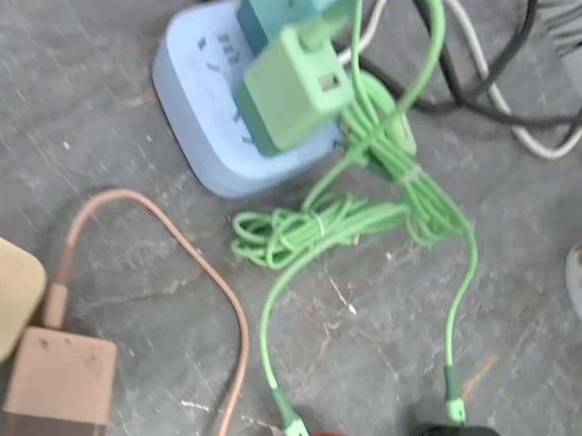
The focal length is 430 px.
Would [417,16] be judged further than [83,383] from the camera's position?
Yes

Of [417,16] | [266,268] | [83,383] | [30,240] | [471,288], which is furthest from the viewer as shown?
[417,16]

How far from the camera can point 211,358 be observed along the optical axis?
0.712ft

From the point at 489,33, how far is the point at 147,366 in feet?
1.336

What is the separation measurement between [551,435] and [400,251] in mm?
159

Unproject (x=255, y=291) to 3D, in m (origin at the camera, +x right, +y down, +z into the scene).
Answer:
(-0.021, 0.040, 0.245)

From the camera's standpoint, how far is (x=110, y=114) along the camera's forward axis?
0.738 ft

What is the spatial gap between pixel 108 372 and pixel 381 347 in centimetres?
17.8

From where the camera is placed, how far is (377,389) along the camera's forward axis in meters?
0.273

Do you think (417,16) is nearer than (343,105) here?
No

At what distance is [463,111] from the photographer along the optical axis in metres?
0.402

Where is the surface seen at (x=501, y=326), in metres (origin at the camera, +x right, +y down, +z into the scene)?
(0.138, 0.074, 0.350)

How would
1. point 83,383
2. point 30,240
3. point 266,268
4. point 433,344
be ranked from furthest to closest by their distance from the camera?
point 433,344, point 266,268, point 30,240, point 83,383

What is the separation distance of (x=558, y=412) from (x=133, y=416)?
30.6 centimetres

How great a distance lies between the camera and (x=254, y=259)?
9.37 inches

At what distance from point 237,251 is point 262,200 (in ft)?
0.153

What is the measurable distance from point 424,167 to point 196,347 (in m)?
0.220

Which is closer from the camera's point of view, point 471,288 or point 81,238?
point 81,238

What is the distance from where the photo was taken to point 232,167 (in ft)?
0.741

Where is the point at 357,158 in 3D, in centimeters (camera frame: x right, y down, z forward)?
(3.3, -3.0, 27.1)

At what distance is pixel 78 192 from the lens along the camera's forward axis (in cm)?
20.1

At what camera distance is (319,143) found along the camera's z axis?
26.4cm

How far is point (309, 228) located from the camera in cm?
25.0
